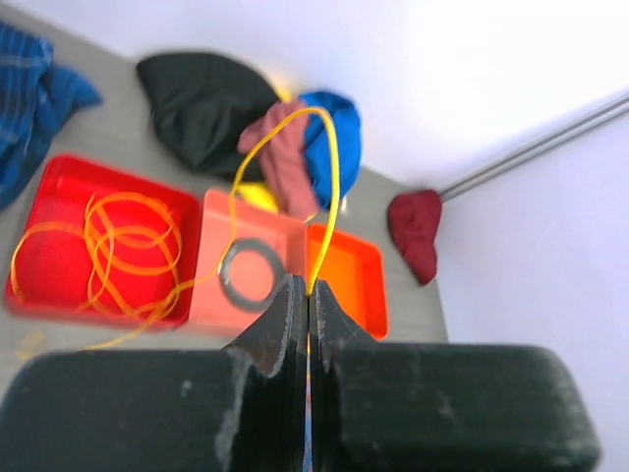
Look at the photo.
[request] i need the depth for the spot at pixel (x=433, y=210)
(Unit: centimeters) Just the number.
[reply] 97.9
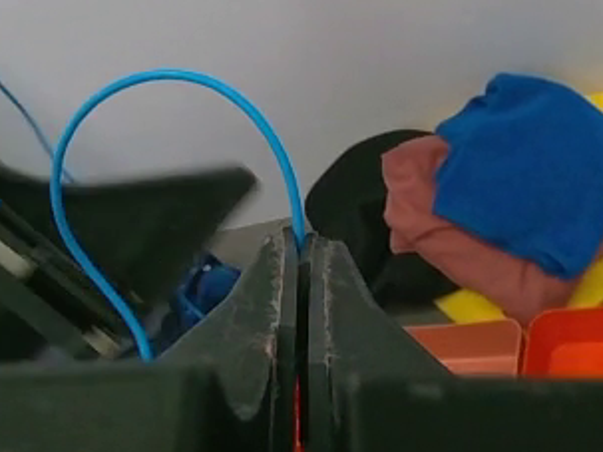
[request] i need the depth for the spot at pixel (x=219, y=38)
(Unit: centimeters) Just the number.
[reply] 82.2
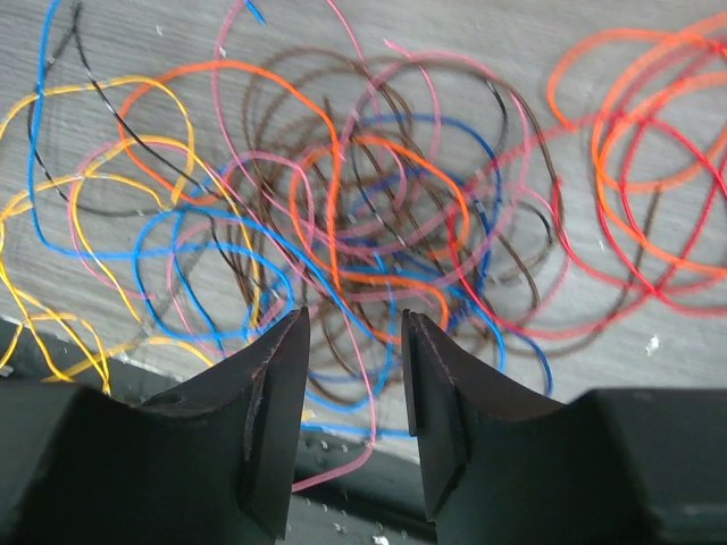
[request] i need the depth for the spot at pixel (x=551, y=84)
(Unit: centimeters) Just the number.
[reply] 19.8
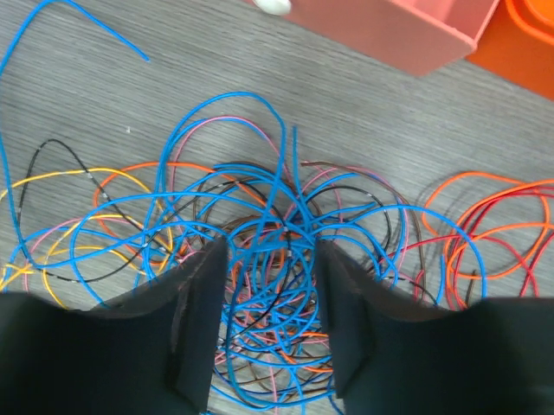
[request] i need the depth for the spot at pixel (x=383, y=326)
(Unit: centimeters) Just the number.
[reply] 5.1
